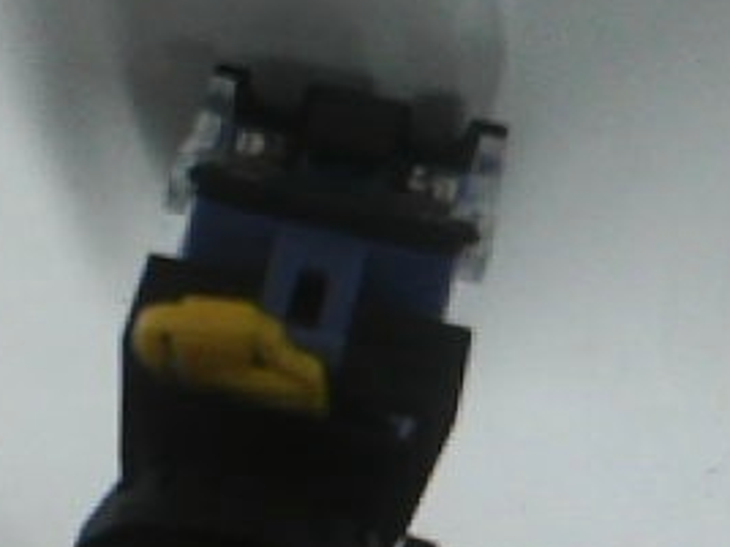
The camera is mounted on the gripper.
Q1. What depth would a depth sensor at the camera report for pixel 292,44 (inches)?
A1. 5.2 in

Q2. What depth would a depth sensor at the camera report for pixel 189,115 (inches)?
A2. 5.5 in

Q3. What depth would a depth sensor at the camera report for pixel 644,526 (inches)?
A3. 6.7 in

